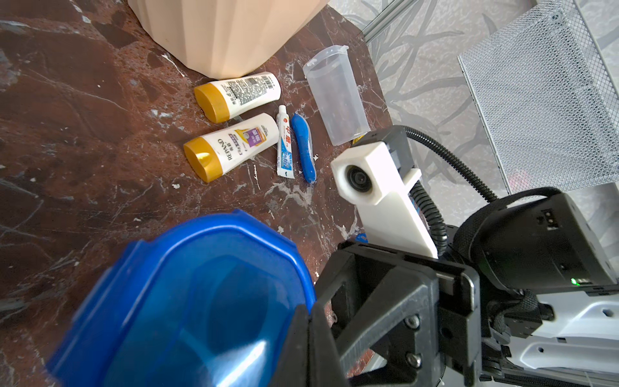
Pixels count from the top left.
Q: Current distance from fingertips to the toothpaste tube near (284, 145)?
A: 246 millimeters.
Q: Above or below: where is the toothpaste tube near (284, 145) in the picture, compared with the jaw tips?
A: Above.
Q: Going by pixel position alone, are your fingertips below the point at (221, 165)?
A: Yes.
